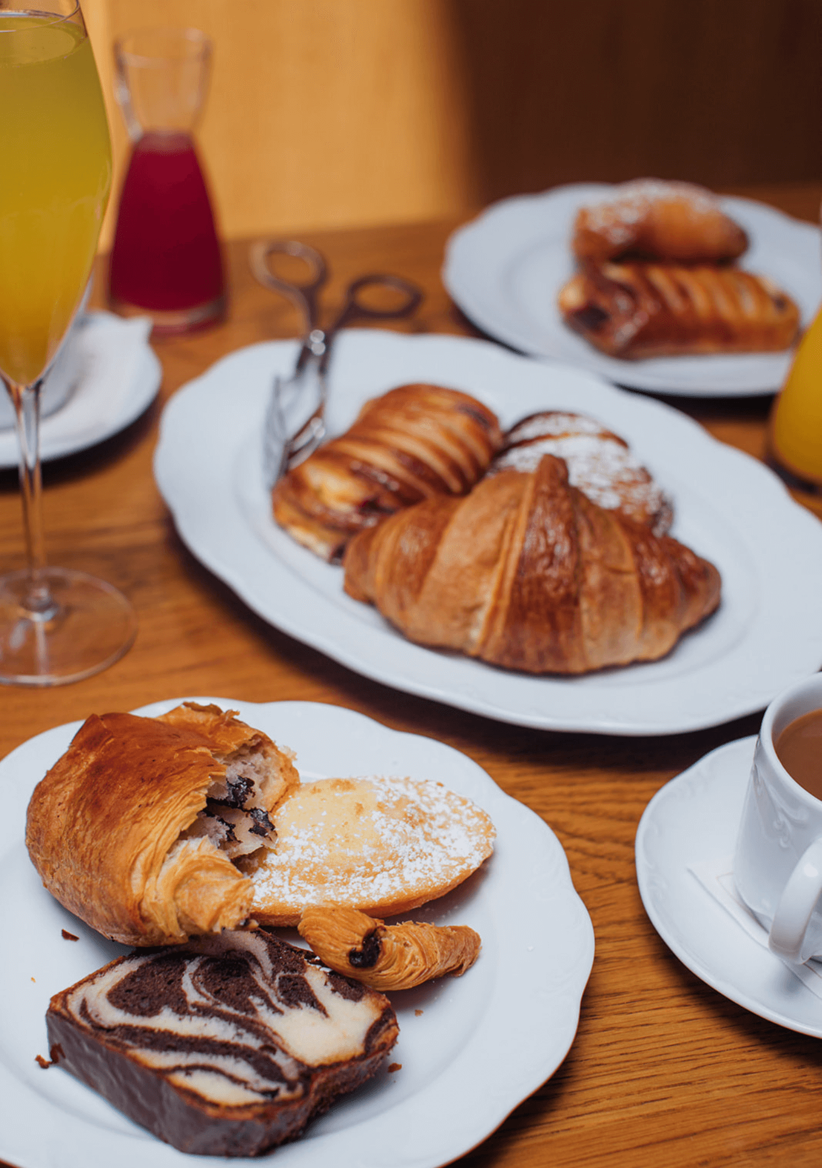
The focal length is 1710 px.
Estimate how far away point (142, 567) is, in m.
0.693
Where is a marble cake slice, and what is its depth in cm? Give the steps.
Pixel: (221, 1038)
Opposite edges: (49, 1038), (393, 1042)
Size in pixels = sqrt((393 - 49)**2 + (1042 - 1038)**2) = 344 px
True size ~ 9.8 cm
Depth = focal length * true size / size in pixels = 1710 * 9.8 / 344 = 48.7 cm
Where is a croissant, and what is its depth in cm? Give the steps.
Pixel: (531, 577)
Opposite edges: (345, 559), (717, 598)
Size in pixels = sqrt((717 - 345)**2 + (598 - 559)**2) = 374 px
True size ~ 14.1 cm
Depth = focal length * true size / size in pixels = 1710 * 14.1 / 374 = 64.5 cm
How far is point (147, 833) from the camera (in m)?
0.507
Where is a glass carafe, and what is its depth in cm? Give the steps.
Pixel: (165, 185)
Opposite edges: (161, 28), (170, 332)
Size in pixels = sqrt((170 - 161)**2 + (332 - 28)**2) = 304 px
True size ~ 14.6 cm
Depth = focal length * true size / size in pixels = 1710 * 14.6 / 304 = 82.1 cm
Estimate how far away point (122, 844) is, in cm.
50.8
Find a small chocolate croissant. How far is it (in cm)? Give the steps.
Pixel: (157, 821)
Opposite edges: (49, 891), (276, 746)
Size in pixels = sqrt((276 - 49)**2 + (891 - 746)**2) = 269 px
True size ~ 8.2 cm
Depth = focal length * true size / size in pixels = 1710 * 8.2 / 269 = 52.1 cm
